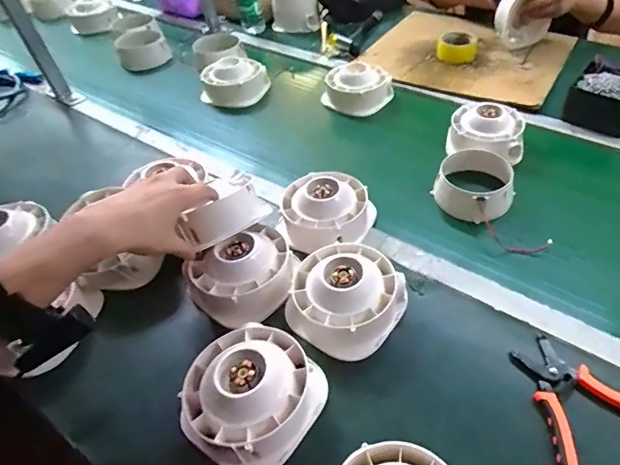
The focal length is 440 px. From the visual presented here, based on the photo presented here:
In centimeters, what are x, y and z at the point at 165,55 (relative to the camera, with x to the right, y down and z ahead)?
(-35.6, -44.7, 117.0)

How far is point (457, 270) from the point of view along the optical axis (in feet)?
1.961

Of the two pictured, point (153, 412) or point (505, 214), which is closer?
point (153, 412)

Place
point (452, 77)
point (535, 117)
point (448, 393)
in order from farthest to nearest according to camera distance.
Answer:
point (452, 77) → point (535, 117) → point (448, 393)

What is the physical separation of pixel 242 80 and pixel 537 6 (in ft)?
2.259

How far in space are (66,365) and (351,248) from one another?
368 mm

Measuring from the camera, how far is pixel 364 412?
0.481 meters

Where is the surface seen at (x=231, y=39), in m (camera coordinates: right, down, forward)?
(-0.178, -0.458, 1.075)

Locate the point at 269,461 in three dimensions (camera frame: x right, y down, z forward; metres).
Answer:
(-0.038, 0.228, 0.456)

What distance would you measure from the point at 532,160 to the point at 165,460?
0.685 m

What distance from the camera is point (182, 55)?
1141mm

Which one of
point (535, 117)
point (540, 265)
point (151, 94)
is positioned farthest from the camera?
point (151, 94)

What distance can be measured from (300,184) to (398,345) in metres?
0.281

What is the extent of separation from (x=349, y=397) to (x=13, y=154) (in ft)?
2.687

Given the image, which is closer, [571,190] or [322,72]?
[571,190]

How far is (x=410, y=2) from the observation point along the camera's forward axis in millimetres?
1267

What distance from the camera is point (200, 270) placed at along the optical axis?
0.585 metres

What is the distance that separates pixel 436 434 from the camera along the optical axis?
45.5cm

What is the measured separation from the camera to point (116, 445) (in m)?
0.491

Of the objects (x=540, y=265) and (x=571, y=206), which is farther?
(x=571, y=206)

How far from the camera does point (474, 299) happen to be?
56.1 centimetres

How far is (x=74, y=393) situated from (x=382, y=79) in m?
0.753

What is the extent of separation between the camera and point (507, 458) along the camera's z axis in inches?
16.75
